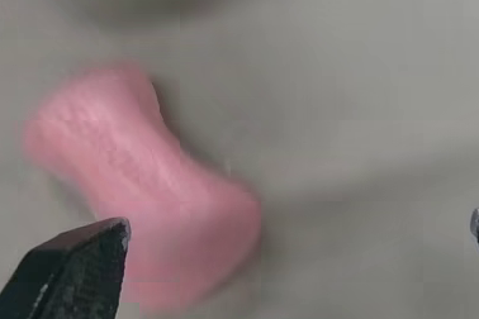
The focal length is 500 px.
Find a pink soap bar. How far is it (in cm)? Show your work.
Location: (99, 133)
Edges: (74, 81), (217, 285)
Apparent size = √((217 − 74)² + (285 − 81)²) = 249 px
Real size ≈ 8.4 cm
Depth = focal length × real size ÷ apparent size = 500 × 8.4 ÷ 249 = 16.9 cm
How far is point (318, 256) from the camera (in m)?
0.16
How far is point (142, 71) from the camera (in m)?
0.19
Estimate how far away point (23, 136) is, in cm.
18.6
